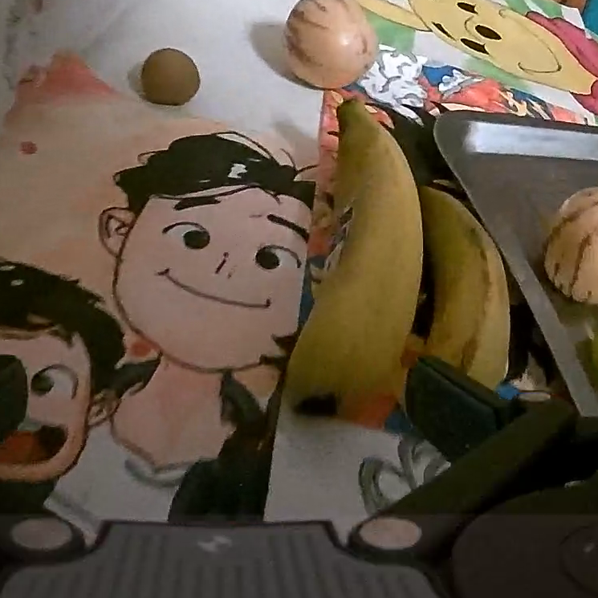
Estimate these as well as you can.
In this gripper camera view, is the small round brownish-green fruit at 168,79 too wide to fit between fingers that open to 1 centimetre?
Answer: yep
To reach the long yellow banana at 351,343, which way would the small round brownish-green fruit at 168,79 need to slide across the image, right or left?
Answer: right
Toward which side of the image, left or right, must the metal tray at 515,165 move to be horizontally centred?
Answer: left
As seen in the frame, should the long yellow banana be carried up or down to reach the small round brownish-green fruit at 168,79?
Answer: up
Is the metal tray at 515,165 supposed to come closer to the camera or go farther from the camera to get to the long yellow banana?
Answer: closer
